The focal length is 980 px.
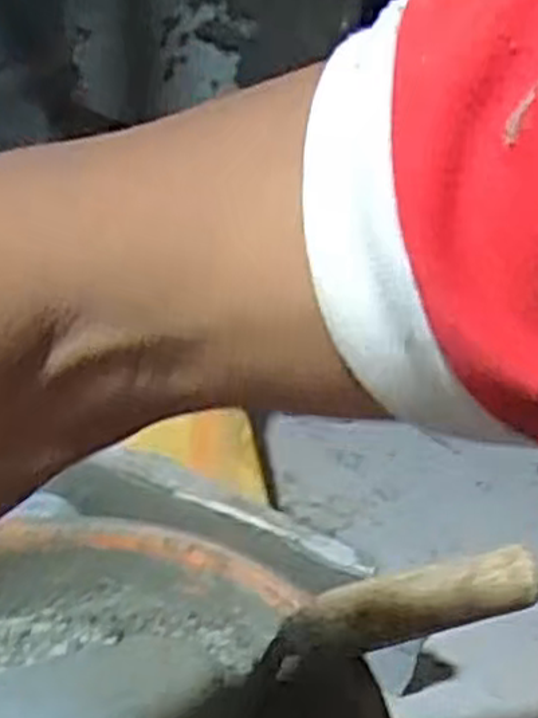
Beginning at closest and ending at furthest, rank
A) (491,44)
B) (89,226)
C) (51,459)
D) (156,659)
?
(491,44), (89,226), (51,459), (156,659)

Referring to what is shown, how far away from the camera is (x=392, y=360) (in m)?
0.177

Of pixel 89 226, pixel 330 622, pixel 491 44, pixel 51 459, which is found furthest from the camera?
pixel 330 622

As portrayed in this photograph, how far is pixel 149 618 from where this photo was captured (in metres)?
0.532

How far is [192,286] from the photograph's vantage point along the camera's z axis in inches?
7.61

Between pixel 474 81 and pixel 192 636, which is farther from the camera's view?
pixel 192 636

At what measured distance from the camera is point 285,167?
0.625 feet

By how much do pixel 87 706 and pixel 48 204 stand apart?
1.102 ft

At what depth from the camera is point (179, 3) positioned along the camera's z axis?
5.616 ft

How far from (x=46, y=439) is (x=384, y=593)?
11.11 inches

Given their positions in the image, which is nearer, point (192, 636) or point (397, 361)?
point (397, 361)

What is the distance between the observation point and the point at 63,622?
0.524 metres

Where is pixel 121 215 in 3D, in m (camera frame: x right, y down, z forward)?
(-0.030, -0.029, 0.201)

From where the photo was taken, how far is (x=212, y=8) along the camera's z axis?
168.0 cm

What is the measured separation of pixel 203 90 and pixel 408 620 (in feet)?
5.053

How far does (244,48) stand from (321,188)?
1.676 m

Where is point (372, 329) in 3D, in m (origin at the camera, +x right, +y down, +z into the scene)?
(0.018, -0.005, 0.174)

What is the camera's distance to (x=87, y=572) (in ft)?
1.783

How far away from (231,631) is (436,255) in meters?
0.399

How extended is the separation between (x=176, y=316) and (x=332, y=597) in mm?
305

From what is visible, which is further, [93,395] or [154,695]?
[154,695]

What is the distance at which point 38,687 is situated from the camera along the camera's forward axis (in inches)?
18.85

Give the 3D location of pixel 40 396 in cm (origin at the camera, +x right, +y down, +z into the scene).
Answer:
(-4.9, 0.8, 21.1)
